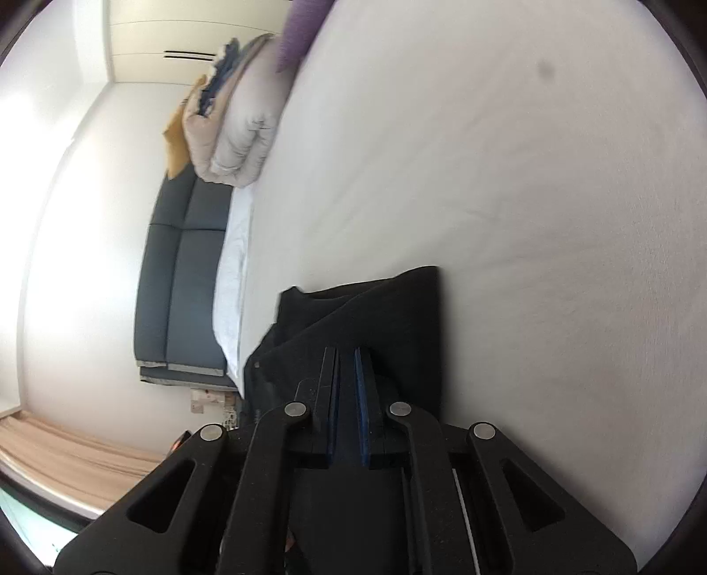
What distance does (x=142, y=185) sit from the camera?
1646mm

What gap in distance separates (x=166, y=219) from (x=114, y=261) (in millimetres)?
586

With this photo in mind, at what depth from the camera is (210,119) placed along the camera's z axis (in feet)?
2.54

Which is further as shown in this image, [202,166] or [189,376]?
[189,376]

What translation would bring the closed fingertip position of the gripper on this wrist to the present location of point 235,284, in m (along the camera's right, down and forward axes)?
(-0.515, -0.043, 1.094)

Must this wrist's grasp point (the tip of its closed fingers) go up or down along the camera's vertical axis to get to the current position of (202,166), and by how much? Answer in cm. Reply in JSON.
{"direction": "up", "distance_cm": 53.9}

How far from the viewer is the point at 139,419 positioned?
1462mm

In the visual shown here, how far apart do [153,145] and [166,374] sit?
1871mm

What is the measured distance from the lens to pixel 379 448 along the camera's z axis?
0.07 m

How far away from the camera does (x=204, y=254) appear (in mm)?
1624

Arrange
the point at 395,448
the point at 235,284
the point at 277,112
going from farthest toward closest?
the point at 235,284 → the point at 277,112 → the point at 395,448

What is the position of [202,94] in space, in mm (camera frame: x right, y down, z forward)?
(-558, -746, 770)

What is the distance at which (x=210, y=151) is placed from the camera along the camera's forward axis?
88.6 cm

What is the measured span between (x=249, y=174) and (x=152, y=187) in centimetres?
131.8

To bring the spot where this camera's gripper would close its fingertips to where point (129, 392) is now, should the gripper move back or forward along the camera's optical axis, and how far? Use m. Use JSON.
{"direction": "forward", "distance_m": 1.329}

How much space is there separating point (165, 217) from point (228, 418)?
1511 millimetres

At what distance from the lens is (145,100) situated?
1.70 meters

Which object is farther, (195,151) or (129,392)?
(129,392)

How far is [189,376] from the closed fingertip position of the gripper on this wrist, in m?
1.81

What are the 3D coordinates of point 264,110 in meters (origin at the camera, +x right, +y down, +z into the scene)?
(-0.257, -0.562, 0.727)

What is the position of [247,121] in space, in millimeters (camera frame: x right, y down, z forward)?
(-316, -533, 737)

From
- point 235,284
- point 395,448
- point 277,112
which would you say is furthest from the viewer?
point 235,284

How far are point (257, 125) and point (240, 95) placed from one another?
18.3cm

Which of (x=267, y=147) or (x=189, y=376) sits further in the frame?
(x=189, y=376)

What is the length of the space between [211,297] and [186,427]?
3.434 ft

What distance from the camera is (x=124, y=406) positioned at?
1420mm

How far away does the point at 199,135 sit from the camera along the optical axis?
2.591 ft
